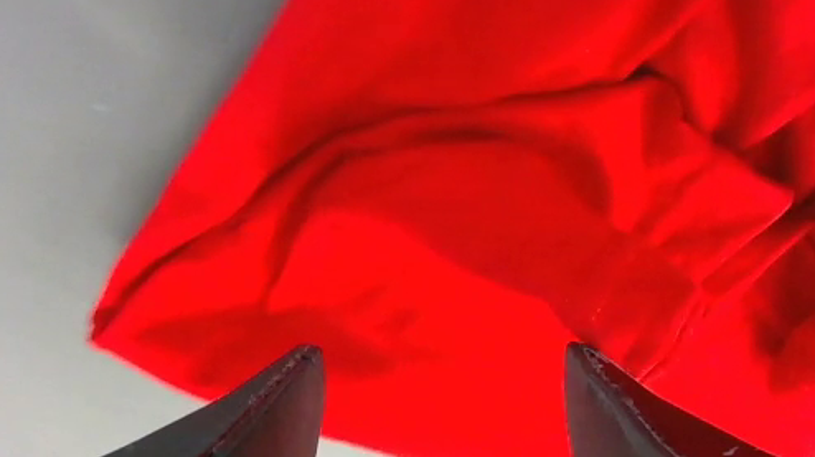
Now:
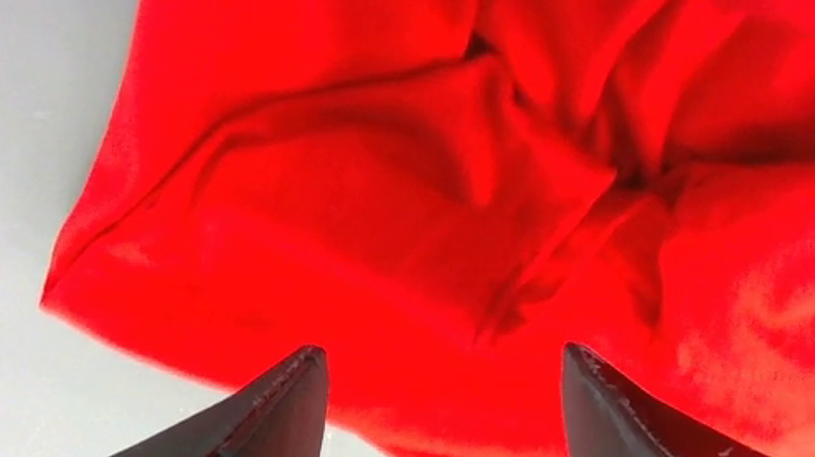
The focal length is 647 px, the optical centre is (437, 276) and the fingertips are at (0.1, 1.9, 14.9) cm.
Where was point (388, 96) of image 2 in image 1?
[531, 115]
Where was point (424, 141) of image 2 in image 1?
[564, 162]
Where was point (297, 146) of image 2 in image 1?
[423, 160]
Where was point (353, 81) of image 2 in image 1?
[498, 98]
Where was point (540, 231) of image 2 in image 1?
[695, 255]
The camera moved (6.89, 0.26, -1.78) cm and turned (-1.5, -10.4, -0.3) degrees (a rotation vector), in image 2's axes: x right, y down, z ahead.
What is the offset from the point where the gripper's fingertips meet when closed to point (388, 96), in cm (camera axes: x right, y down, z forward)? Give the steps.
Match in image 1: (531, 115)
Lens distortion: small
Without the rotation = (531, 115) rotated by (1.5, 10.4, 0.3) degrees = (658, 90)
Shift in x = 658 - 388 = 270 px
Pixels from centre = 658 - 437 = 221 px
Depth = (focal length · move right - pixels from centre · move ahead) / shift = (647 · 6.89 - 221 · (-1.78)) / 270 = (4457.83 - (-393.38)) / 270 = 4851.21 / 270 = 18.0 cm
Right of the camera = (x - centre x) · depth / focal length = (388 - 437) · 18.0 / 647 = -1.4 cm
Down from the camera = (y - centre y) · depth / focal length = (96 - 276) · 18.0 / 647 = -5.0 cm
Offset = (right, down, depth) - fingertips = (-1.4, -5.0, 18.0) - (0.1, 1.9, 14.9) = (-1.5, -6.9, 3.1) cm
Between the fingers? no
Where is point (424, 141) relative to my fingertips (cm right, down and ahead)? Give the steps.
Match in image 1: (564, 162)
Lens distortion: small
Without the rotation = (564, 162) rotated by (1.5, 10.4, 0.3) degrees = (694, 139)
Shift in x = 694 - 424 = 270 px
Pixels from centre = 694 - 437 = 257 px
Depth = (focal length · move right - pixels from centre · move ahead) / shift = (647 · 6.89 - 257 · (-1.78)) / 270 = (4457.83 - (-457.46)) / 270 = 4915.29 / 270 = 18.2 cm
Right of the camera = (x - centre x) · depth / focal length = (424 - 437) · 18.2 / 647 = -0.4 cm
Down from the camera = (y - centre y) · depth / focal length = (141 - 276) · 18.2 / 647 = -3.8 cm
Offset = (right, down, depth) - fingertips = (-0.4, -3.8, 18.2) - (0.1, 1.9, 14.9) = (-0.5, -5.7, 3.3) cm
Between the fingers? no
